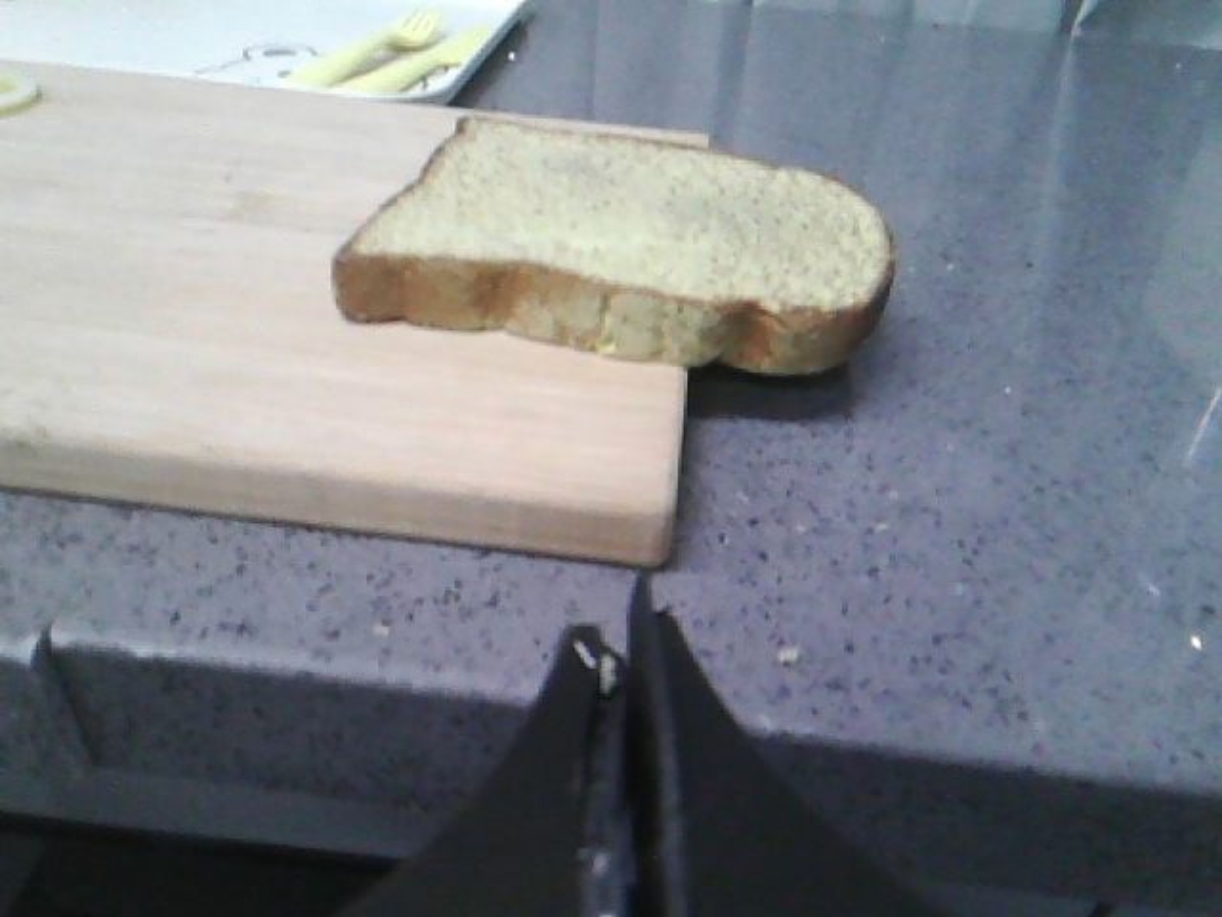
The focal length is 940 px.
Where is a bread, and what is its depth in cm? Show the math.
Location: (621, 247)
Endpoints: (377, 212), (889, 285)
Apparent size = √((889 - 377)² + (285 - 212)²) = 517 px
Physical size ≈ 14.1 cm
Distance from the camera = focal length · physical size / apparent size = 940 · 14.1 / 517 = 25.6 cm
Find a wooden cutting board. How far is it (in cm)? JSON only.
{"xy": [184, 367], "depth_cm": 22.6}
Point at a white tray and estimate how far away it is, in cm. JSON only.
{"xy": [249, 42], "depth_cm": 49.8}
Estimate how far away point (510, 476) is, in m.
0.201
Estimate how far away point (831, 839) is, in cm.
7.0
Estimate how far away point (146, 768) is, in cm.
19.1
